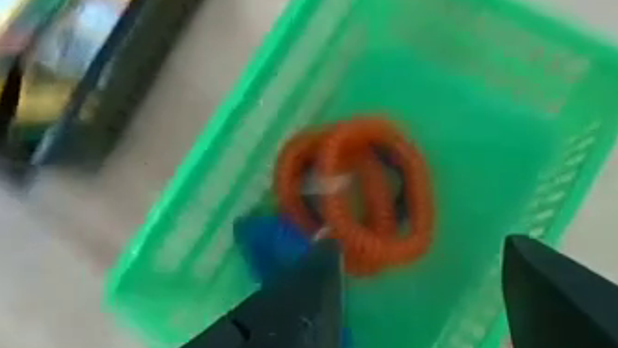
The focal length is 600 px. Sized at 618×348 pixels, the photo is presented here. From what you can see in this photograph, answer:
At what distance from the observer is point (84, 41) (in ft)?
0.804

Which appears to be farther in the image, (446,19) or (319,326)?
(446,19)

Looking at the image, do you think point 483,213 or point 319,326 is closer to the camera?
point 319,326

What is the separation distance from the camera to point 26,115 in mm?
264

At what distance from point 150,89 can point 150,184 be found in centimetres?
4.2

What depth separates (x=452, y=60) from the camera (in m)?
0.234

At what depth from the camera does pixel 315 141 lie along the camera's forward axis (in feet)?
0.760

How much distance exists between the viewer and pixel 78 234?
268 mm

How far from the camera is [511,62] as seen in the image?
0.694 feet

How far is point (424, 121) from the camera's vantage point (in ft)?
0.797

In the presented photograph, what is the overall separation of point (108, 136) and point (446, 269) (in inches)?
5.70

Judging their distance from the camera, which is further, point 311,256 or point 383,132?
point 383,132

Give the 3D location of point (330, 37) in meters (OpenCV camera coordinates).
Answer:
(0.009, -0.052, 0.231)

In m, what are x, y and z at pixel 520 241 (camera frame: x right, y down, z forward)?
(0.035, 0.011, 0.097)

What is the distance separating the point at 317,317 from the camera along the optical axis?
8.1cm

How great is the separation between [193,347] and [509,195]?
0.598 feet

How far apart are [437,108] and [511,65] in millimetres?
39

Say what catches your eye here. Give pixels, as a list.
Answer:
- orange-red ring [365,191]
- blue ring [274,247]
